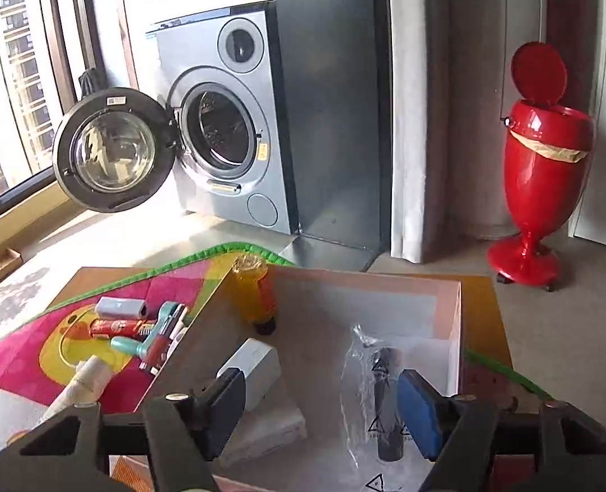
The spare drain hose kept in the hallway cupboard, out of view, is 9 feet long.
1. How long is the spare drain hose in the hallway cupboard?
9 feet
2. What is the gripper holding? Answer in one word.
Nothing
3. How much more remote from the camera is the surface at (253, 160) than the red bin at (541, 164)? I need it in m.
0.509 meters
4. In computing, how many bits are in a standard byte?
Eight bits
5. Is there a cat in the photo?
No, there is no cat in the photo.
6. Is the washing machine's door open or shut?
It is open
